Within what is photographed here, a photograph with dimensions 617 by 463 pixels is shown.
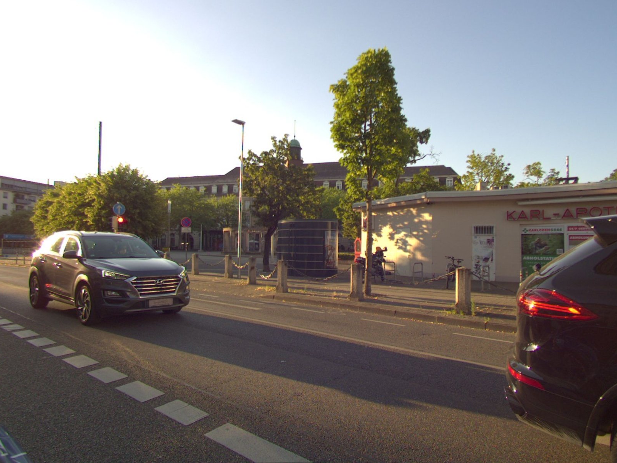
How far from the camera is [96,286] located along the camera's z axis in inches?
243

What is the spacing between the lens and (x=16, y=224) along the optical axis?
66156 millimetres

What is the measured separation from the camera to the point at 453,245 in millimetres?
18207

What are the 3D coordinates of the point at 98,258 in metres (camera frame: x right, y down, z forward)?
(-4.00, 0.51, 7.18)

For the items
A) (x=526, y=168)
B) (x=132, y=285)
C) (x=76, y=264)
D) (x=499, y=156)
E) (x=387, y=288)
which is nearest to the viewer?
(x=132, y=285)

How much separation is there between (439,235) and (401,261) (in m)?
2.54

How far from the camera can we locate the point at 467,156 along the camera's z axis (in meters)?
34.1

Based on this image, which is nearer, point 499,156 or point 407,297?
point 407,297

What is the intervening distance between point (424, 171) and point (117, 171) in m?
23.2

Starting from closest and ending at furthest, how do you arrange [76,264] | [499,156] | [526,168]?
[76,264], [499,156], [526,168]

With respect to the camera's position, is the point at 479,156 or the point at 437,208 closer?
the point at 437,208

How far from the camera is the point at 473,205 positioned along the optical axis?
18.0 meters

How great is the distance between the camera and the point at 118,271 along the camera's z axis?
21.0 ft

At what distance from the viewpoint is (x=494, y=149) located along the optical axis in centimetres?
3350

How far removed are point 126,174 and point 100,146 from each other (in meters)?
3.69

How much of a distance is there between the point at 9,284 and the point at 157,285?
1040 cm

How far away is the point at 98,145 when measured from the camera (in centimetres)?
2949

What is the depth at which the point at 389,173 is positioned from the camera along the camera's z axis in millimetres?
11559

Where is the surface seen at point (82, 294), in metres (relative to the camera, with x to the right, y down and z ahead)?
(-3.91, 1.05, 6.51)

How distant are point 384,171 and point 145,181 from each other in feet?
78.2

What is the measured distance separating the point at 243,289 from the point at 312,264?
15.4 feet

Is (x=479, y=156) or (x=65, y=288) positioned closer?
(x=65, y=288)

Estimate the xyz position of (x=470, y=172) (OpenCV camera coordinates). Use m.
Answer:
(14.02, -4.95, 33.94)
